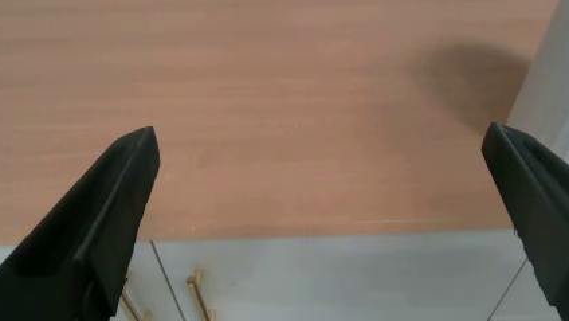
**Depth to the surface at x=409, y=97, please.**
roughly 53.4 centimeters

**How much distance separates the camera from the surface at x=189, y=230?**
roughly 39.5 centimeters

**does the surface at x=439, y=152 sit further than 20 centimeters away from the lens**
yes

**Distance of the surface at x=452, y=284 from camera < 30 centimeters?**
no

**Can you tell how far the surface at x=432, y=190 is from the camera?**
roughly 42.3 centimeters

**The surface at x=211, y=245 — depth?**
roughly 41.3 centimeters

